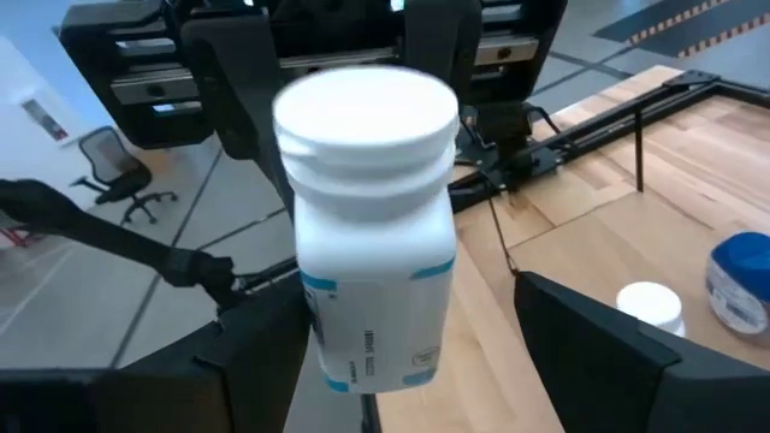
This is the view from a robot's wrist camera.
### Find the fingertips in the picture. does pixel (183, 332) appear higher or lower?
lower

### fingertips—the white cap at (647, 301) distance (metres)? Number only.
0.291

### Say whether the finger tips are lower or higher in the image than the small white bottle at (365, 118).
lower

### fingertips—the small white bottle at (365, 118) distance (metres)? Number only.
0.054

